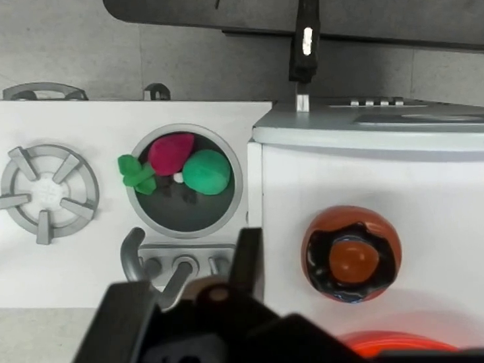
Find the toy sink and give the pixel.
(184, 208)
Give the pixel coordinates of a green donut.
I don't see any green donut in this image.
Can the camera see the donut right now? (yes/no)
yes
